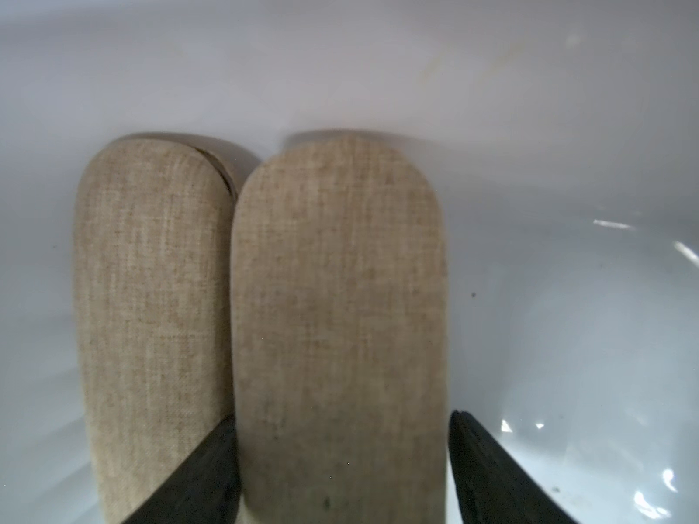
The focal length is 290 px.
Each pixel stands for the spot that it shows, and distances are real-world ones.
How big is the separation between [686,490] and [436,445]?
0.264 ft

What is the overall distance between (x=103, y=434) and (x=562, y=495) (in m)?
0.159

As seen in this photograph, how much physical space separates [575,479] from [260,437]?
104 millimetres

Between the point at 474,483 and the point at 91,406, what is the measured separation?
125 millimetres

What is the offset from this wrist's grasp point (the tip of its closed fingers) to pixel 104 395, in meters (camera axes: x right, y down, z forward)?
(-0.083, -0.008, 0.004)

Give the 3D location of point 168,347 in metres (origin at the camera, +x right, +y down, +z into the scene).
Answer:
(-0.057, 0.025, 0.092)

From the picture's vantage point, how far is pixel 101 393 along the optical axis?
0.099m

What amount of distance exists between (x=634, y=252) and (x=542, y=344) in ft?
0.114

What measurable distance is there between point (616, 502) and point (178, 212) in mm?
161

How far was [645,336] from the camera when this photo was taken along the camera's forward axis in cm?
8.4

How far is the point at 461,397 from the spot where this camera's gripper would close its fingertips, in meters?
0.041

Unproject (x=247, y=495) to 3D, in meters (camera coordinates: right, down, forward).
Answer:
(-0.028, 0.059, 0.080)

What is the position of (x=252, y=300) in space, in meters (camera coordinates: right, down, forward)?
(-0.026, 0.010, 0.080)

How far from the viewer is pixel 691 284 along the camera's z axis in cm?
7.9

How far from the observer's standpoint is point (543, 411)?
0.320 ft

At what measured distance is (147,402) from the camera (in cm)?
9.5

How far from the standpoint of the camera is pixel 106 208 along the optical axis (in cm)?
8.9

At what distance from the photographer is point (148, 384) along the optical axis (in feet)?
0.310

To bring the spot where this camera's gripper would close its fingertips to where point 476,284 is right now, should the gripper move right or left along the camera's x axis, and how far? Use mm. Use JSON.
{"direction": "right", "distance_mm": 41}

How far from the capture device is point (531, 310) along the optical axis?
93mm

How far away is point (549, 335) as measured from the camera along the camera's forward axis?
9.3 cm
